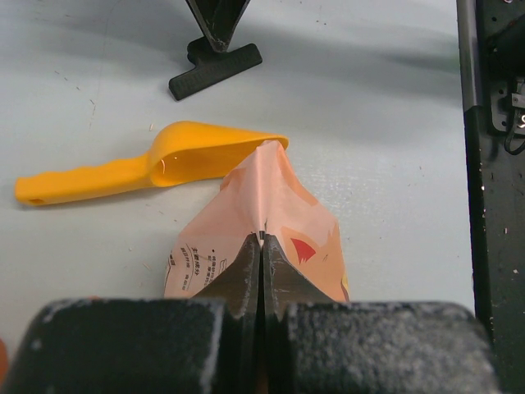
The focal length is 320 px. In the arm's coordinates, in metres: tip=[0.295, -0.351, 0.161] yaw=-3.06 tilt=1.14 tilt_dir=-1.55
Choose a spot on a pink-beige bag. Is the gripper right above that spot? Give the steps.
Pink-beige bag: at (274, 206)
Spot straight below the gripper: (243, 260)
Gap right in the image ≈ 0.007 m
Gap up in the image ≈ 0.016 m
Image right, in the arm's axes = (cos(yaw), sin(yaw)) = (cos(-3.06), sin(-3.06)) = (-0.997, -0.082)
Image up, in the arm's axes = (-sin(yaw), cos(yaw)) = (0.082, -0.997)
Move = gap right · image right + gap up · image up = 0.007 · (-0.997, -0.082) + 0.016 · (0.082, -0.997) = (-0.006, -0.017) m
Target = tip + move = (0.295, -0.351) + (-0.006, -0.017) = (0.289, -0.368) m
Distance to move = √((-0.006)² + (-0.017)²) = 0.018 m
Lined up (within 0.02 m)? 0.018 < 0.02, so yes
